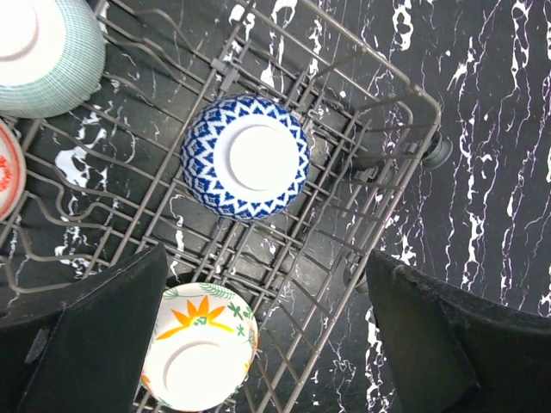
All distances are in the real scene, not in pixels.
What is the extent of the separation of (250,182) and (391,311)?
161 mm

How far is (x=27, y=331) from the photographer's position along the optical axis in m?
0.064

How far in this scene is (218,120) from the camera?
0.257 m

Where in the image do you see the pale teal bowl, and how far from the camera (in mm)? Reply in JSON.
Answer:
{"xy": [48, 54], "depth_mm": 222}

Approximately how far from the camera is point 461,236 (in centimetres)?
41.0

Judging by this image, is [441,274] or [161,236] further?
[441,274]

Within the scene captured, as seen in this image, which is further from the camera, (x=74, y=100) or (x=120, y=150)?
(x=120, y=150)

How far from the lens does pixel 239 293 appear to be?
0.342 metres

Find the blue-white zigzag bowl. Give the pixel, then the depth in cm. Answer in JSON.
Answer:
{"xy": [246, 157], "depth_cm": 25.3}

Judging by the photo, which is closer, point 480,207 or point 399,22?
point 399,22

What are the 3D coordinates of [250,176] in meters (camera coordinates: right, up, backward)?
(-0.014, 0.024, -0.256)

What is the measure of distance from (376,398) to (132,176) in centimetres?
38.4

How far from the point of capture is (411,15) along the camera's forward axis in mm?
347

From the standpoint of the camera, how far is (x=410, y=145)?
35.5 centimetres

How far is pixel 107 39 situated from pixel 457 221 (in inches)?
16.31

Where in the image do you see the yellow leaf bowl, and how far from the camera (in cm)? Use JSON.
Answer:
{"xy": [198, 357], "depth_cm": 26.8}

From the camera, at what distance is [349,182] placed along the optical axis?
349 millimetres

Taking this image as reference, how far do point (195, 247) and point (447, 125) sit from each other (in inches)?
12.13

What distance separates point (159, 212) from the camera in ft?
1.000

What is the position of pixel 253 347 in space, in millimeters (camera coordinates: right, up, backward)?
(-15, -129, -313)
